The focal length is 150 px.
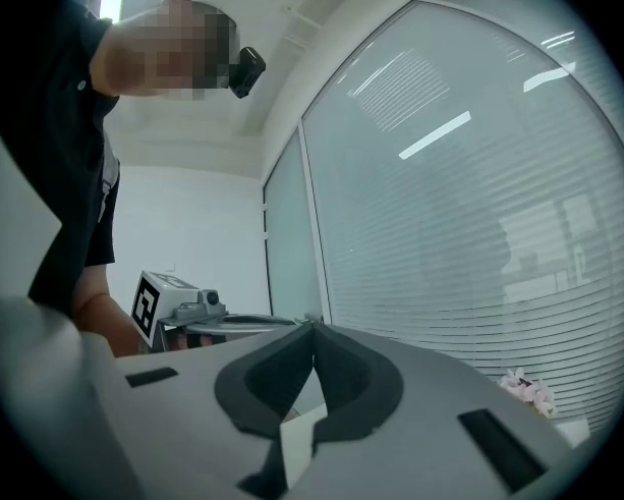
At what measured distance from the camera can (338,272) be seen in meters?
0.669

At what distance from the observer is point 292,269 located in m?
1.034

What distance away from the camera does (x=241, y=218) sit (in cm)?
155.1

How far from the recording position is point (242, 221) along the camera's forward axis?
5.082 feet

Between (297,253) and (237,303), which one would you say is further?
(237,303)

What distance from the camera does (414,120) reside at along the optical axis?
350 mm

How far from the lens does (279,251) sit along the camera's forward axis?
124.2 cm

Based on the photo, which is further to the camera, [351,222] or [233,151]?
[233,151]

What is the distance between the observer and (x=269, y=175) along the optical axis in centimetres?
153.3

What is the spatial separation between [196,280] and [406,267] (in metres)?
1.553

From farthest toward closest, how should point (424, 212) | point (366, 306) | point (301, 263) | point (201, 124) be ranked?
point (201, 124)
point (301, 263)
point (366, 306)
point (424, 212)

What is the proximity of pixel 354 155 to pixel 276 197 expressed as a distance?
0.914 metres

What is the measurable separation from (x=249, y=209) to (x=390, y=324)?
1667mm

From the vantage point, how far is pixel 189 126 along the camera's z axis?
143.5 centimetres

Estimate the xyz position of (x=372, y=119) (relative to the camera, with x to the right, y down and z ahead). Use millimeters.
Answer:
(245, -530, 487)

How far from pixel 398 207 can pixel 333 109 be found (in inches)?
28.00

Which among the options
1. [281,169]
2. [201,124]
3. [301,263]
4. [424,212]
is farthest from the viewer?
[201,124]

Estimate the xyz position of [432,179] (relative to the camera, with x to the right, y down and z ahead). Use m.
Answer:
(0.338, -0.196, 0.343)

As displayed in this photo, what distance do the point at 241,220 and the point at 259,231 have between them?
222 mm

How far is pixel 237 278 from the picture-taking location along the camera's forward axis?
4.569 feet

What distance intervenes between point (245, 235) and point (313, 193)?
39.79 inches

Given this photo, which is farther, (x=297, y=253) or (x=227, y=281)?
(x=227, y=281)

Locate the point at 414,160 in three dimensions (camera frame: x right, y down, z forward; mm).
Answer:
(315, -273, 378)
